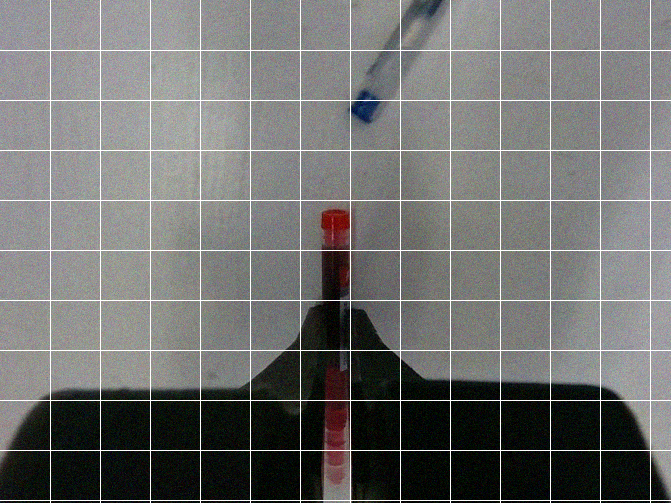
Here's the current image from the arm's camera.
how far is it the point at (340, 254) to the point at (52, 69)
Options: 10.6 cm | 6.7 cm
10.6 cm
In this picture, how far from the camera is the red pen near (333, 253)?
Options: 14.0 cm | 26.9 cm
14.0 cm
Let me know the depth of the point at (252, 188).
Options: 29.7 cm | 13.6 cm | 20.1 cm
13.6 cm
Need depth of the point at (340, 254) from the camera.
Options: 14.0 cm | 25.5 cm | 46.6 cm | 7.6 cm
14.0 cm
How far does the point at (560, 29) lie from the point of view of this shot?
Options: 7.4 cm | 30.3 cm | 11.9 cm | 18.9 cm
11.9 cm
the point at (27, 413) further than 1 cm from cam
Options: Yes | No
Yes
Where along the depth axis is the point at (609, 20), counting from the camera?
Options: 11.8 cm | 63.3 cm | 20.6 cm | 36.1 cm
11.8 cm
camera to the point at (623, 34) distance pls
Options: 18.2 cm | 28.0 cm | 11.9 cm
11.9 cm
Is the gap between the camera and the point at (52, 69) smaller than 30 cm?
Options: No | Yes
Yes
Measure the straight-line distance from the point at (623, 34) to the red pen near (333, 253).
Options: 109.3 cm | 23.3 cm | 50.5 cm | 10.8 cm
10.8 cm
